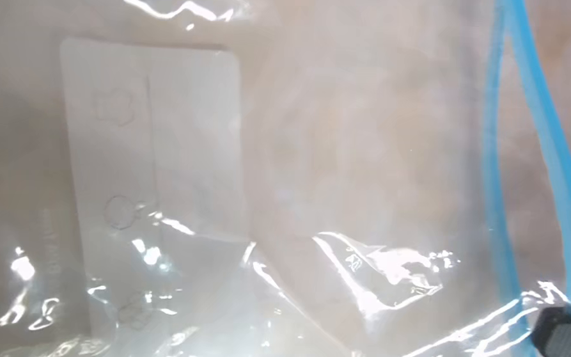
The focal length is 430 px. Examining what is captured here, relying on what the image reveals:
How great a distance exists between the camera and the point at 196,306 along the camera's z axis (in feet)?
0.423

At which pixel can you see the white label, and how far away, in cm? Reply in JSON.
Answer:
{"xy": [151, 155], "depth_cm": 12.3}

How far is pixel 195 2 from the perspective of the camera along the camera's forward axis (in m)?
0.134

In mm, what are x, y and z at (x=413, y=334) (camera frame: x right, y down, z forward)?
(57, 66, 191)

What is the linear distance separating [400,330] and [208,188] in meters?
0.109

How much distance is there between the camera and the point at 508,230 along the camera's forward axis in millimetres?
238

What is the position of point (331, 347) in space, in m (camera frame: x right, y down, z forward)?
(0.018, 0.062, 0.161)

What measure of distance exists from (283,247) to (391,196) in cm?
5.9

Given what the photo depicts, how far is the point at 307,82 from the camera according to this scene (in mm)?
159

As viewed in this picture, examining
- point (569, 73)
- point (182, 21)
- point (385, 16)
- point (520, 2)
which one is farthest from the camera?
point (569, 73)

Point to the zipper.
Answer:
[570, 181]

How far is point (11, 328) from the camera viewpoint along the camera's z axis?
0.099 meters

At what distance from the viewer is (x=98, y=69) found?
4.55 inches

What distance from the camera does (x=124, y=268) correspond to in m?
0.117

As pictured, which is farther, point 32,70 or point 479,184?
point 479,184

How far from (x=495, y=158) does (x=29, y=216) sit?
0.216 meters

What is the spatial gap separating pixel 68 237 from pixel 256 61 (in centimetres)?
7.8

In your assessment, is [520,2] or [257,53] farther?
[520,2]

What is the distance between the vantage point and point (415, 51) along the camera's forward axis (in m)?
0.195
